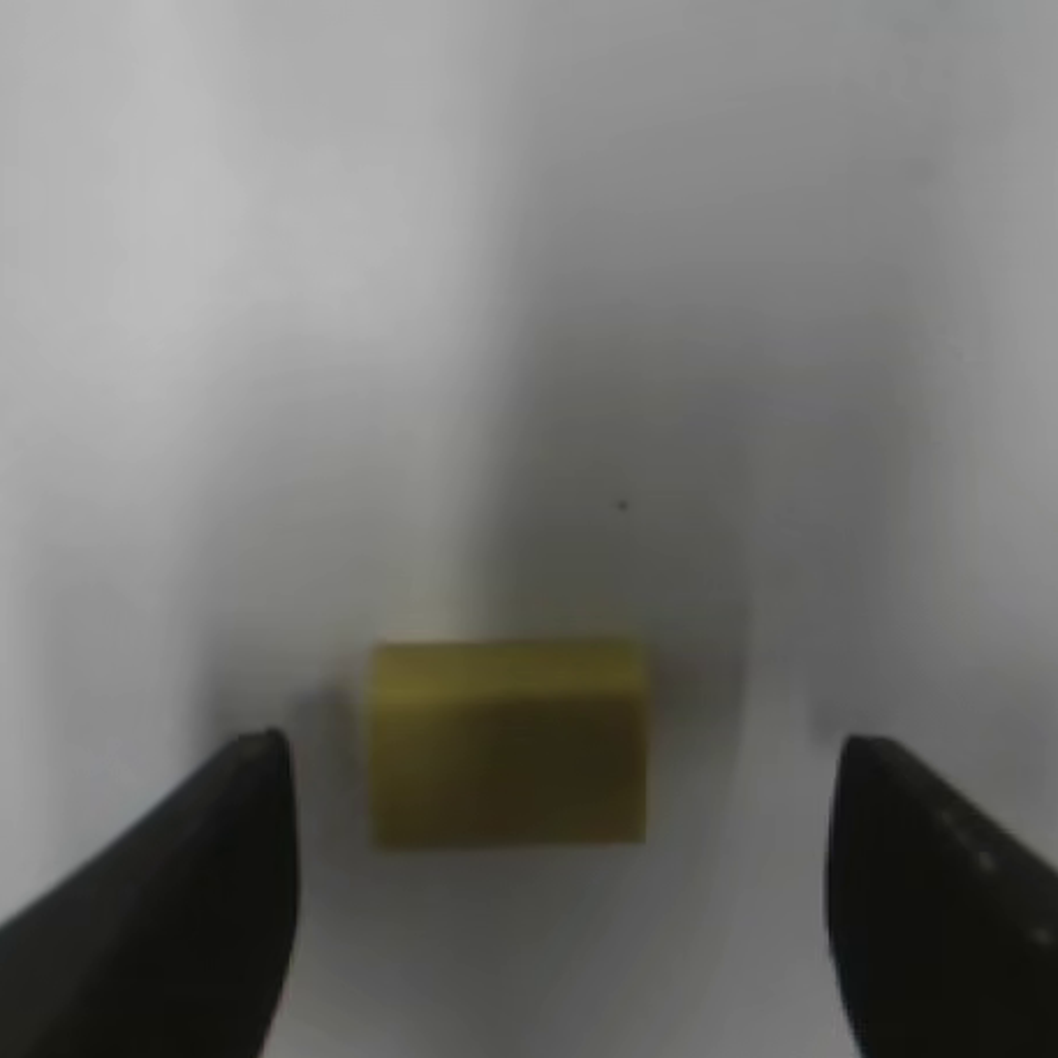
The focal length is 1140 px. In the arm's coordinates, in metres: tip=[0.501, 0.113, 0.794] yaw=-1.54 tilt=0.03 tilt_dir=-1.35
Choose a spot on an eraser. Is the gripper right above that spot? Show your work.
Eraser: pixel (505, 741)
Going straight down, the gripper lands at: (557, 807)
Offset right in the picture ≈ -0.006 m
Offset up in the picture ≈ 0.008 m
Picture right, in the arm's axes = (cos(yaw), sin(yaw)) = (cos(-1.54), sin(-1.54)) = (0.031, -1.000)
Picture up, in the arm's axes = (-sin(yaw), cos(yaw)) = (1.000, 0.031)
Move = offset right · picture right + offset up · picture up = -0.006 · (0.031, -1.000) + 0.008 · (1.000, 0.031) = (0.008, 0.006) m
Goal = tip + move = (0.501, 0.113) + (0.008, 0.006) = (0.509, 0.119) m
Distance to move = √(0.008² + 0.006²) = 0.010 m
Lined up (within 0.02 m)? 0.010 < 0.02, so yes
